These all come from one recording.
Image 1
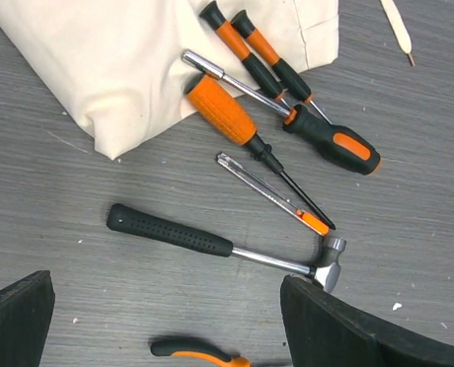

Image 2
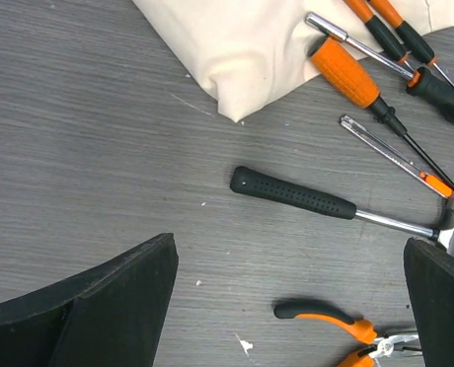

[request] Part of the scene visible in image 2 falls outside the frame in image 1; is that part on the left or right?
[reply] Left
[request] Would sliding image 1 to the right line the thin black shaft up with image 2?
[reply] Yes
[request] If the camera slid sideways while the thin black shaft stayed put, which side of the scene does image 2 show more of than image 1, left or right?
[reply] Left
